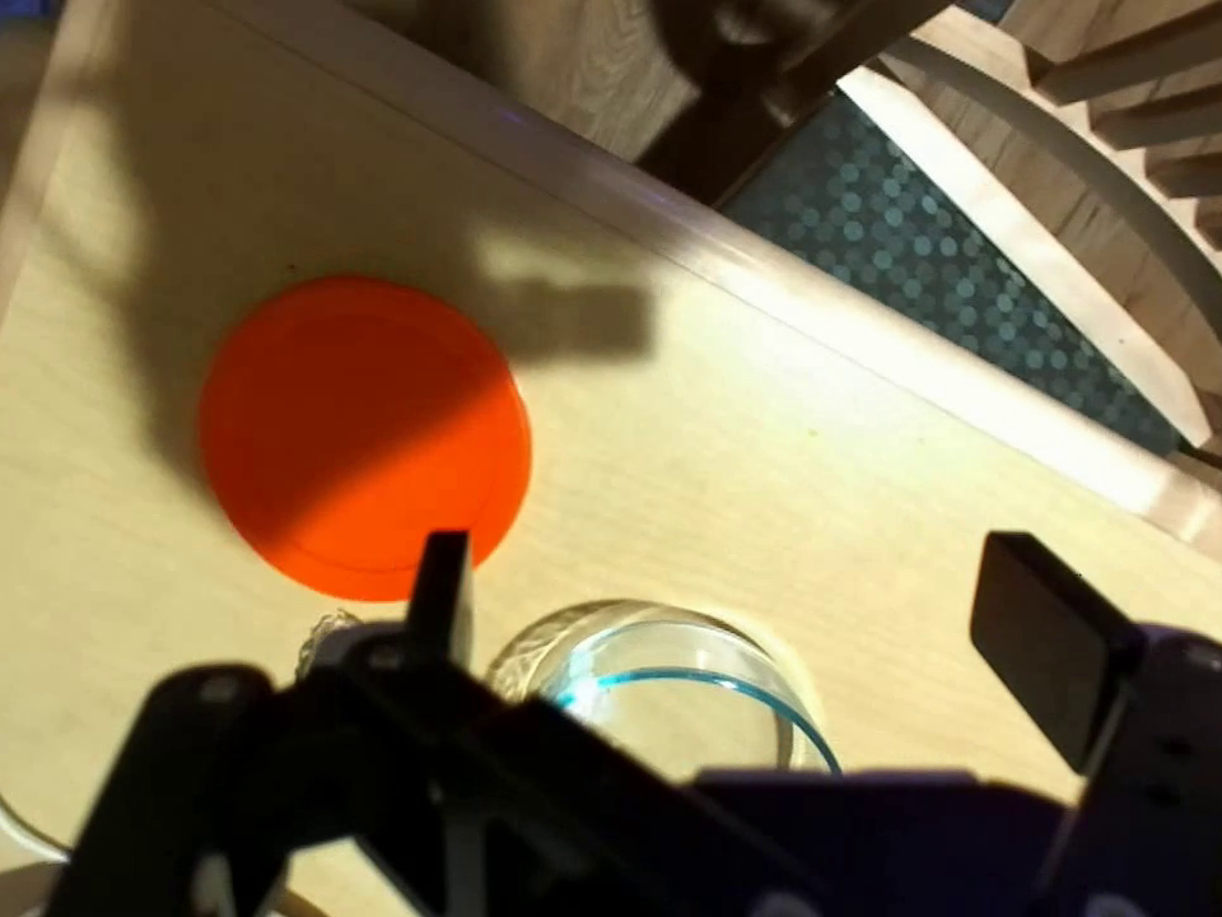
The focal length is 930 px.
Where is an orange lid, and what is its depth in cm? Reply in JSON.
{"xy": [365, 447], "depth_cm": 43.0}
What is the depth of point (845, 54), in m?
0.626
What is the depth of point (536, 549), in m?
0.450
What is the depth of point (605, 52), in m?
1.120
